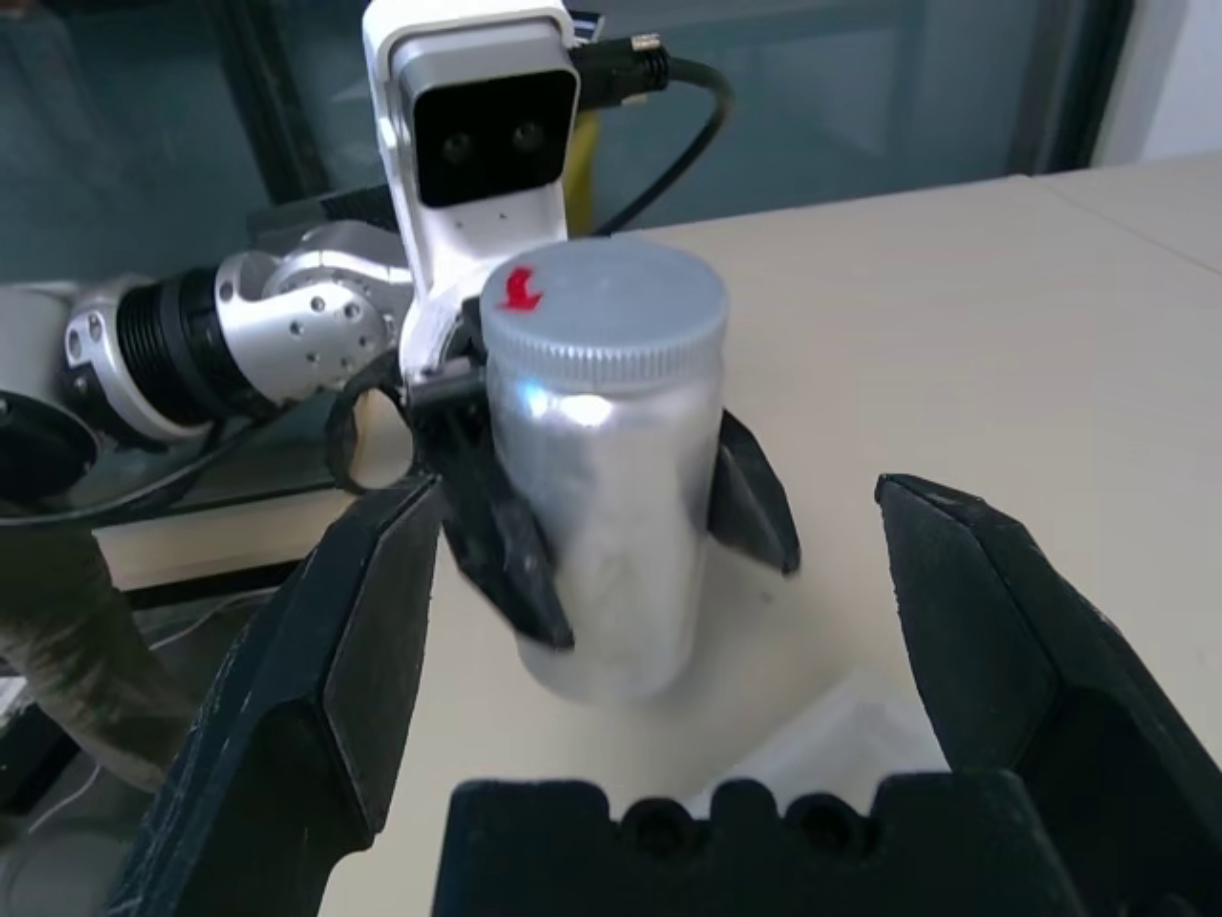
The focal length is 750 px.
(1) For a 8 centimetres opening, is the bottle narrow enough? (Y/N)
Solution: Y
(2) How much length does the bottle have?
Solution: 11.8 centimetres or so.
